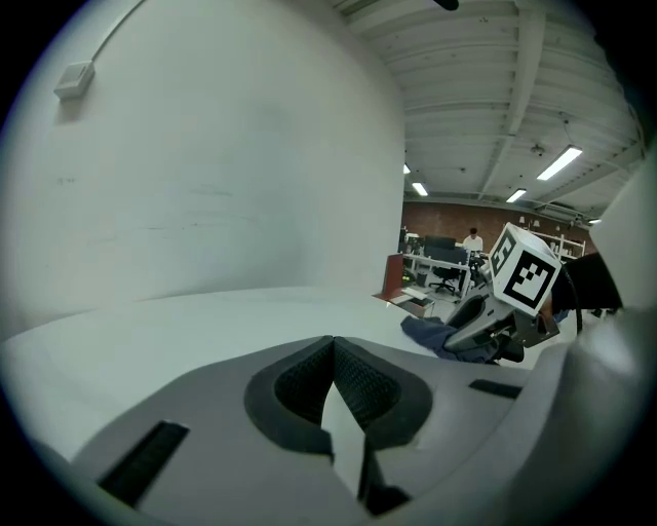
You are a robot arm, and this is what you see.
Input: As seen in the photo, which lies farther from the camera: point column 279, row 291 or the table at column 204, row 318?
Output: point column 279, row 291
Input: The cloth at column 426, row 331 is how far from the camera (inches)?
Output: 8.7 in
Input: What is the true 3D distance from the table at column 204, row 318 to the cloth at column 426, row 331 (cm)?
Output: 41.2 cm
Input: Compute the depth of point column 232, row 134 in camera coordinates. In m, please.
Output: 0.323 m
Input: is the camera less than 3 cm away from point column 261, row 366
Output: no
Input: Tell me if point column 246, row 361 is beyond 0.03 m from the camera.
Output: yes
